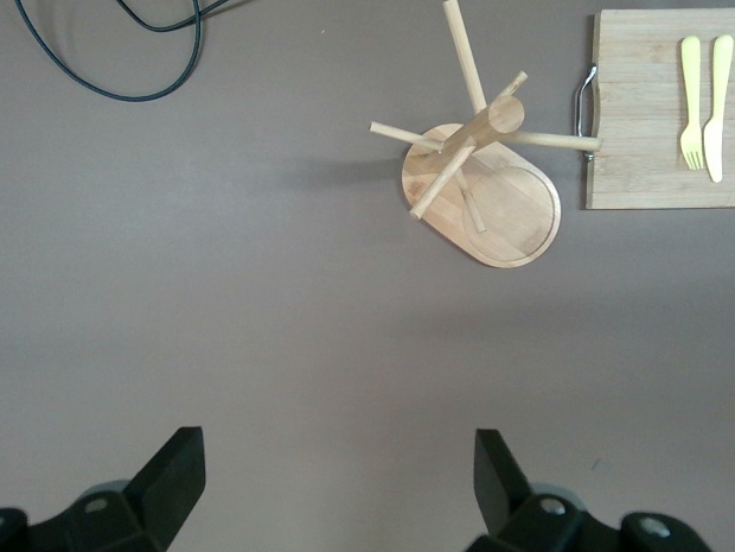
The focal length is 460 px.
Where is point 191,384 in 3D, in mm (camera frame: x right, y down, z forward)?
(-236, 145, 611)

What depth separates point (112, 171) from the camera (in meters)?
0.575

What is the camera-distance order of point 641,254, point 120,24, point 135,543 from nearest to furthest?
point 135,543 < point 120,24 < point 641,254

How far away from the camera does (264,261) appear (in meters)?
0.595

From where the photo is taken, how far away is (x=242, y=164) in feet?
1.900

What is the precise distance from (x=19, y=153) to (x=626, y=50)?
760 millimetres

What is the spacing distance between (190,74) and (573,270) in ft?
1.798

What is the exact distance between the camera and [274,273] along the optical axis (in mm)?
597

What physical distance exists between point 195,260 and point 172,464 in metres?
0.499

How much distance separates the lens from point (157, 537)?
119 millimetres

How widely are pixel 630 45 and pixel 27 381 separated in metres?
0.882

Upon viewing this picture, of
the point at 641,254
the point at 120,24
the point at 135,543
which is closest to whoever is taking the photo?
the point at 135,543

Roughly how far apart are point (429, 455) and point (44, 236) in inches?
23.00

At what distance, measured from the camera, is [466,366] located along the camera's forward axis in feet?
2.035

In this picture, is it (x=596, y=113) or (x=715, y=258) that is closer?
(x=596, y=113)

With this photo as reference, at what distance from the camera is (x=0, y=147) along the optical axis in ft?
1.863

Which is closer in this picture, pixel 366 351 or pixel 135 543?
pixel 135 543

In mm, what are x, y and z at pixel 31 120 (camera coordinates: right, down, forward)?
(-415, -192, 565)

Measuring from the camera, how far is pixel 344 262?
1.962ft

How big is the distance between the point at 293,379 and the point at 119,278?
26.1 centimetres

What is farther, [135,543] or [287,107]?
[287,107]

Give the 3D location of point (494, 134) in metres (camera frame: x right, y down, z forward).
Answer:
(0.086, -0.095, 0.311)

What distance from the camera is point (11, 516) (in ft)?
0.335
